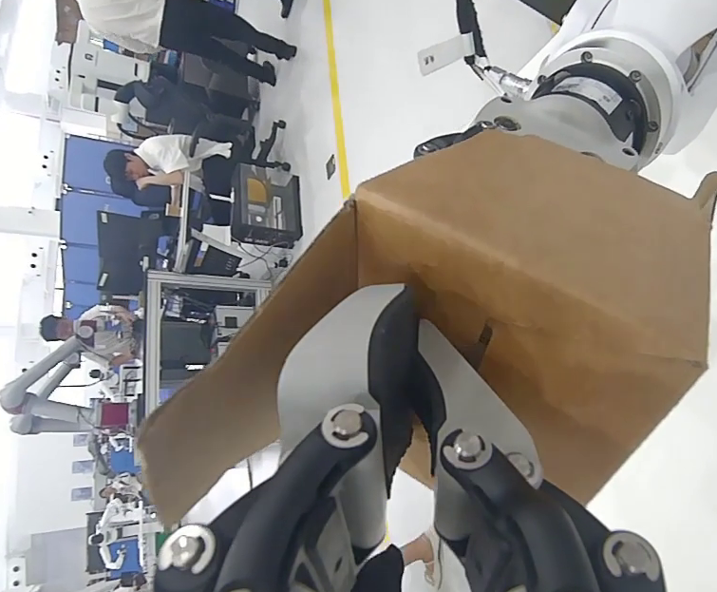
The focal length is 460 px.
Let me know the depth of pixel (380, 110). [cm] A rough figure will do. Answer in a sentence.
The distance between the lens and pixel (380, 110) is 230 centimeters.

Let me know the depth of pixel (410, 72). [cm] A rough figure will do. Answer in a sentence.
The distance between the lens and pixel (410, 72) is 207 centimeters.

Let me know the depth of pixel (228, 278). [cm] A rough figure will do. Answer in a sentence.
The distance between the lens and pixel (228, 278) is 333 centimeters.

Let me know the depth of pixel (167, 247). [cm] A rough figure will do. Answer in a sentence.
The distance between the lens and pixel (167, 247) is 327 centimeters.

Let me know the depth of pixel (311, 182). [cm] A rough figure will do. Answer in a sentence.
The distance between the lens and pixel (311, 182) is 307 centimeters.

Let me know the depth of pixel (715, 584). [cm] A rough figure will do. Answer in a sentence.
The distance between the lens and pixel (715, 584) is 34 centimeters.

